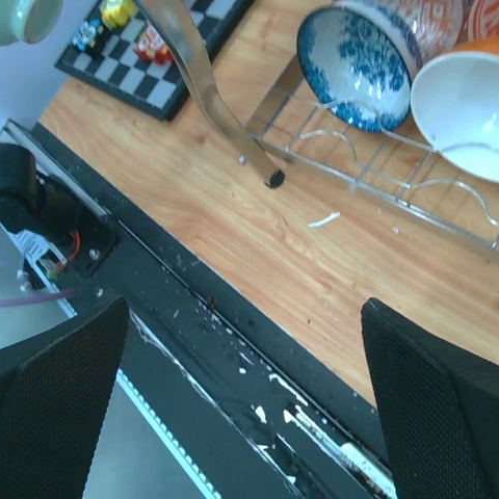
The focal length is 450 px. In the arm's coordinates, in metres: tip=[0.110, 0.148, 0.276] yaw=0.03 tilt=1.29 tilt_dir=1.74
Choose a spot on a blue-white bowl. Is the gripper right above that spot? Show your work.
Blue-white bowl: at (361, 62)
Going straight down, the gripper lands at: (392, 380)
Offset right in the image ≈ 0.013 m, after correcting for the viewing angle (in raw pixels, the point is left of the landing spot)
Offset up in the image ≈ 0.277 m
Image right, in the arm's axes = (cos(yaw), sin(yaw)) = (cos(0.03), sin(0.03)) = (1.000, 0.030)
Image up, in the arm's axes = (-sin(yaw), cos(yaw)) = (-0.030, 1.000)
Move = offset right × image right + offset up × image up = 0.013 × (1.000, 0.030) + 0.277 × (-0.030, 1.000) = (0.005, 0.277) m
Goal = tip + move = (0.110, 0.148) + (0.005, 0.277) = (0.115, 0.425) m
Distance to move = √(0.005² + 0.277²) = 0.277 m
Lined up (within 0.02 m)? 0.277 ≥ 0.02, so no
